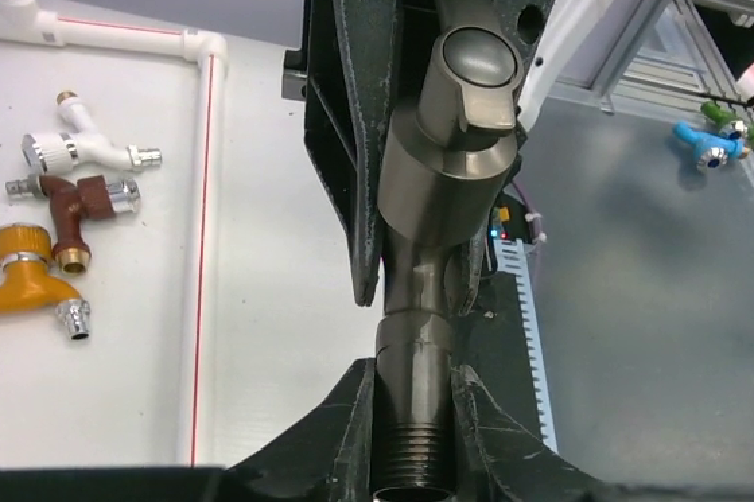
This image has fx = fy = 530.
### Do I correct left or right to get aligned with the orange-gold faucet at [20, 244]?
Left.

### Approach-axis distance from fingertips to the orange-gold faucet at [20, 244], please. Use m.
0.218 m.

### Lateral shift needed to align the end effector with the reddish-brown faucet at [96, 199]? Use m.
Left 0.274 m.

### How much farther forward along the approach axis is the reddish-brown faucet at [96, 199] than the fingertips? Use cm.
28.0 cm.

